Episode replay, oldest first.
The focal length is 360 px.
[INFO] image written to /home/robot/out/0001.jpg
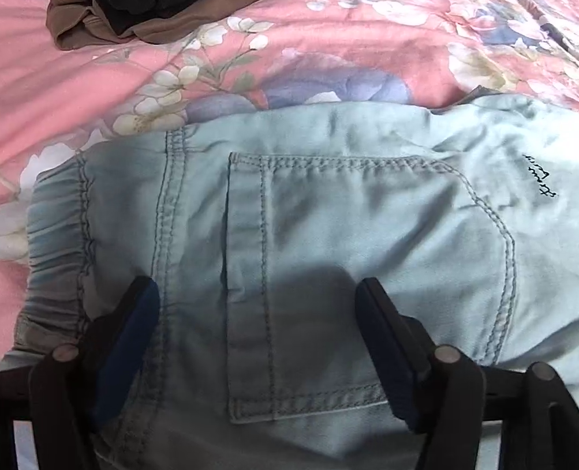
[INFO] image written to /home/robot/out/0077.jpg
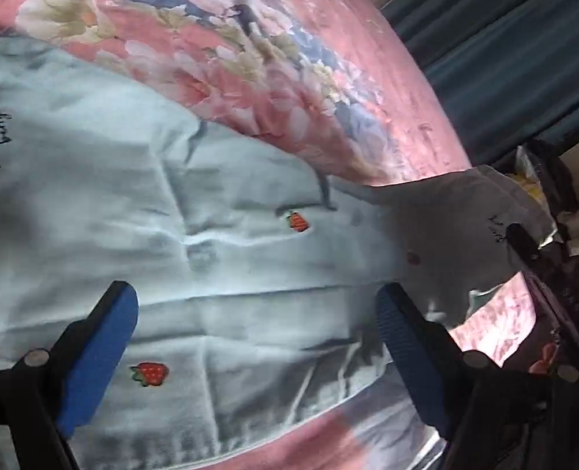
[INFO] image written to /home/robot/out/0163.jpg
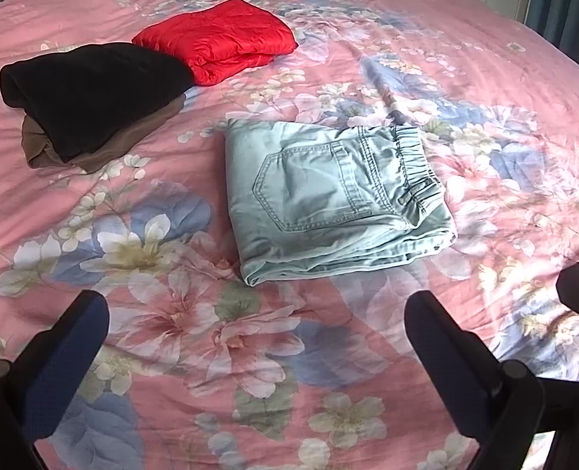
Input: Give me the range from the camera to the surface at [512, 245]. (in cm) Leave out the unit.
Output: 34.8
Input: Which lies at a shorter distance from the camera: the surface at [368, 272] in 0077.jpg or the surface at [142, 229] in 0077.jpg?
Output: surface at [142, 229] in 0077.jpg
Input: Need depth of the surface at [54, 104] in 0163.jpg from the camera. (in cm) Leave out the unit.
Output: 36.8
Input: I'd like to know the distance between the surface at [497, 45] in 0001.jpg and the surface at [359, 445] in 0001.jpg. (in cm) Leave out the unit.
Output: 35.3
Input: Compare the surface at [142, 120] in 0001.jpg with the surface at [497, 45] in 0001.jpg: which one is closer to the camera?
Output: surface at [142, 120] in 0001.jpg
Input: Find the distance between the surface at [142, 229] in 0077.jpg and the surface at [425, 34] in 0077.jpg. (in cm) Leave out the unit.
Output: 281.9
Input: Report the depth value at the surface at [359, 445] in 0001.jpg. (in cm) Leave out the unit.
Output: 9.5
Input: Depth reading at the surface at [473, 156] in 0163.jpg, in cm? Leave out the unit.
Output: 45.1
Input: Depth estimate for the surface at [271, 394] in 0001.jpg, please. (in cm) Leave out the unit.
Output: 10.2
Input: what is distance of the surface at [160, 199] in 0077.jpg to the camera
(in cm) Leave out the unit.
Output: 17.3
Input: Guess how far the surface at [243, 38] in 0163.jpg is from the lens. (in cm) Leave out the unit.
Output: 52.2
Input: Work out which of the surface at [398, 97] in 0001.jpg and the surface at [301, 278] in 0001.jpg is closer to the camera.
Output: surface at [301, 278] in 0001.jpg
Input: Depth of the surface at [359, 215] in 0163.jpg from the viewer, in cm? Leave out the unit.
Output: 35.3
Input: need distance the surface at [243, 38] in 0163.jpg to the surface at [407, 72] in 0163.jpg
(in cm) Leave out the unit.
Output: 30.8
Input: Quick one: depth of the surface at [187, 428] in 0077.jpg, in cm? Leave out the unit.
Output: 12.6
